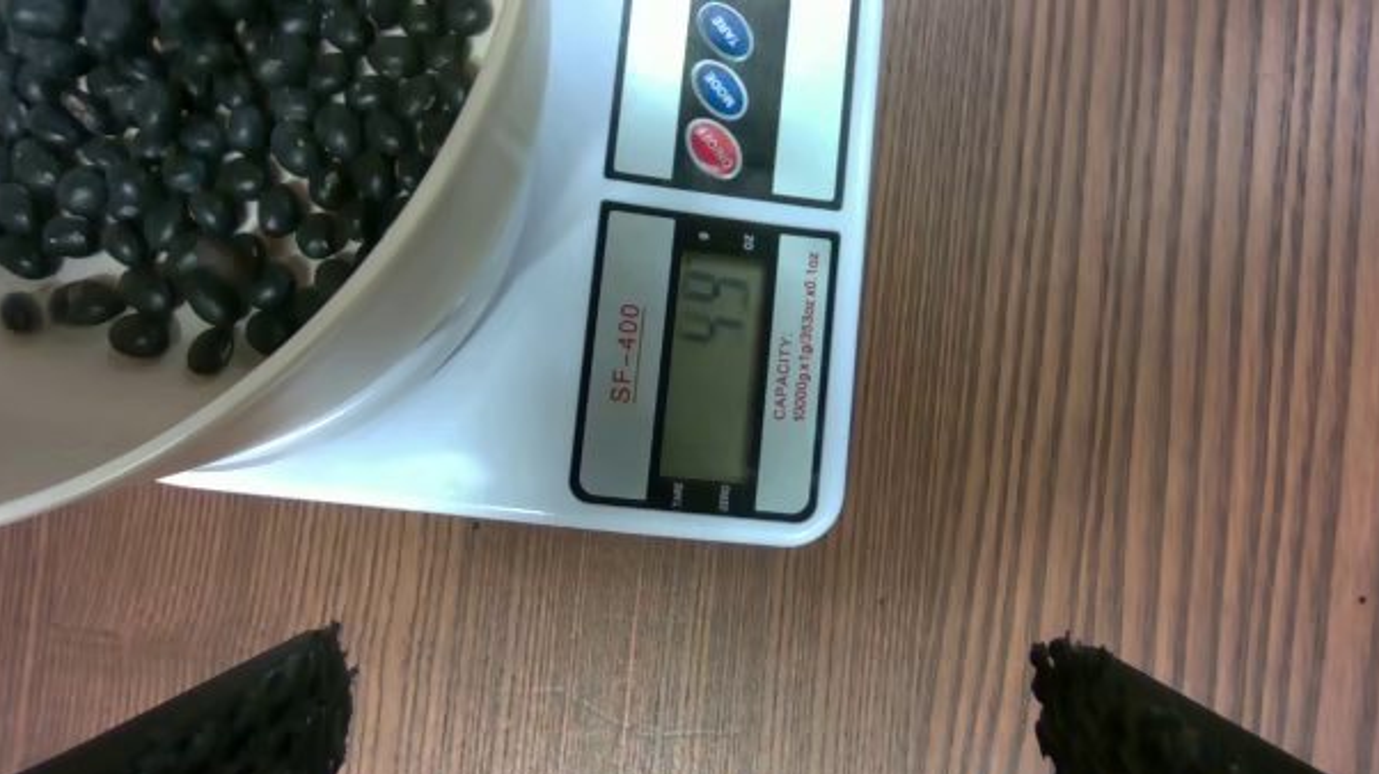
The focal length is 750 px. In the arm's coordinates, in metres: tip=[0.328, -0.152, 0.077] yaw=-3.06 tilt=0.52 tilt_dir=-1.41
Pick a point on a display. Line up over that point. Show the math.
Display: pixel (713, 399)
Spot straight below the gripper: (725, 576)
Offset right in the picture ≈ -0.002 m
Offset up in the picture ≈ 0.041 m
Picture right, in the arm's axes = (cos(yaw), sin(yaw)) = (cos(-3.06), sin(-3.06)) = (-0.997, -0.082)
Picture up, in the arm's axes = (-sin(yaw), cos(yaw)) = (0.082, -0.997)
Move = offset right * picture right + offset up * picture up = -0.002 * (-0.997, -0.082) + 0.041 * (0.082, -0.997) = (0.005, -0.041) m
Goal = tip + move = (0.328, -0.152) + (0.005, -0.041) = (0.333, -0.193) m
Distance to move = sqrt(0.005^2 + (-0.041)^2) = 0.041 m
Lined up already (within 0.02 m)? 0.041 >= 0.02, so no
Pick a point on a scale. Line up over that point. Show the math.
Scale: pixel (635, 404)
Spot straight below the gripper: (725, 576)
Offset right in the picture ≈ -0.019 m
Offset up in the picture ≈ 0.041 m
Picture right, in the arm's axes = (cos(yaw), sin(yaw)) = (cos(-3.06), sin(-3.06)) = (-0.997, -0.082)
Picture up, in the arm's axes = (-sin(yaw), cos(yaw)) = (0.082, -0.997)
Move = offset right * picture right + offset up * picture up = -0.019 * (-0.997, -0.082) + 0.041 * (0.082, -0.997) = (0.022, -0.039) m
Goal = tip + move = (0.328, -0.152) + (0.022, -0.039) = (0.350, -0.191) m
Distance to move = sqrt(0.022^2 + (-0.039)^2) = 0.045 m
Lined up already (within 0.02 m)? 0.045 >= 0.02, so no
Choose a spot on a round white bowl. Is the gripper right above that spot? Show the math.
Round white bowl: pixel (97, 420)
Spot straight below the gripper: (725, 576)
Offset right in the picture ≈ -0.115 m
Offset up in the picture ≈ 0.034 m
Picture right, in the arm's axes = (cos(yaw), sin(yaw)) = (cos(-3.06), sin(-3.06)) = (-0.997, -0.082)
Picture up, in the arm's axes = (-sin(yaw), cos(yaw)) = (0.082, -0.997)
Move = offset right * picture right + offset up * picture up = -0.115 * (-0.997, -0.082) + 0.034 * (0.082, -0.997) = (0.117, -0.024) m
Goal = tip + move = (0.328, -0.152) + (0.117, -0.024) = (0.445, -0.176) m
Distance to move = sqrt(0.117^2 + (-0.024)^2) = 0.119 m
Lined up (within 0.02 m)? 0.119 >= 0.02, so no
